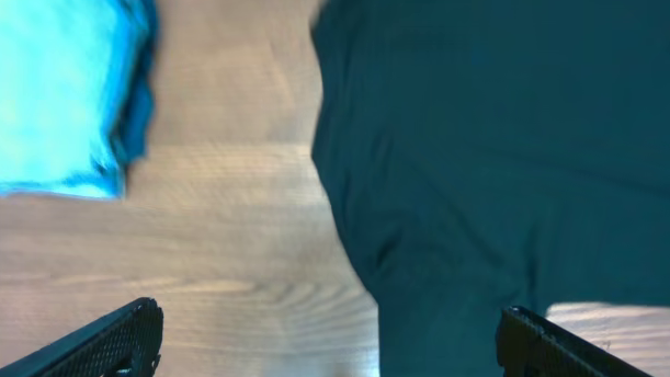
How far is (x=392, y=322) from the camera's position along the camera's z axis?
393 mm

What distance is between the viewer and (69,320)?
44.0 cm

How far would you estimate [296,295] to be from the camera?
1.338ft

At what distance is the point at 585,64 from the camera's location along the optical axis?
0.39 metres

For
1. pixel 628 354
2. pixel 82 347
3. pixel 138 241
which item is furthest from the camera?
pixel 138 241

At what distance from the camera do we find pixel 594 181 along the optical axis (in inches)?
14.84

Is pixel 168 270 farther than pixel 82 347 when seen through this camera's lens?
Yes

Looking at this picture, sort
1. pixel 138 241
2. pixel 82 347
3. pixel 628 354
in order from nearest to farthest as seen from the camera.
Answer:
pixel 82 347
pixel 628 354
pixel 138 241

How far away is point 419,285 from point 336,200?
0.434ft

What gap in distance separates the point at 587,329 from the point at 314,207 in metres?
0.32

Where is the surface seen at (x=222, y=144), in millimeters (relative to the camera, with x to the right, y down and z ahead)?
(-137, -54, 431)

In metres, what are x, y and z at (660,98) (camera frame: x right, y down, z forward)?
(0.343, -0.095, 0.376)

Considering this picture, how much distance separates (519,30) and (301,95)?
256 mm

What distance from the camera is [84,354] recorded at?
2.60 inches

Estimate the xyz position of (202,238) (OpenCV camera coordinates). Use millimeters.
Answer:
(-160, 60, 426)

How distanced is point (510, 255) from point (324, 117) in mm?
257

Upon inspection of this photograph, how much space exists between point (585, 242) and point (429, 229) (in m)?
0.16

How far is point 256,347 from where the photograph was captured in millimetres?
410

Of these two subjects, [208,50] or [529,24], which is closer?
[529,24]

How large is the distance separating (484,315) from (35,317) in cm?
54.8

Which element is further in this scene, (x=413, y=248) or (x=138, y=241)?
(x=138, y=241)

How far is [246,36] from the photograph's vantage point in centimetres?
43.7

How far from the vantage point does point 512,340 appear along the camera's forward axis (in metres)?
0.09
